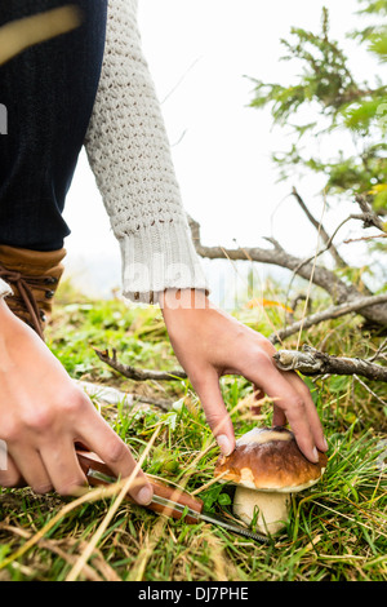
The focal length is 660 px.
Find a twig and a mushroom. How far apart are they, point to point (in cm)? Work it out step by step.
Twig: at (136, 371), depth: about 80.8 cm
Mushroom: at (267, 475), depth: about 54.8 cm
Offset across the image: about 14.5 cm
Depth offset = 80.8 - 54.8 = 26.0 cm
Distance = sqrt(offset across the image^2 + depth offset^2) = sqrt(14.5^2 + 26.0^2) = 29.8 cm
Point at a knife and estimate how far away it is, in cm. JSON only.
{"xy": [164, 499], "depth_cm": 53.8}
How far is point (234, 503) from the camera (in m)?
0.59
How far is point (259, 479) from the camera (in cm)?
54.8
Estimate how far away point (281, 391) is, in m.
0.55
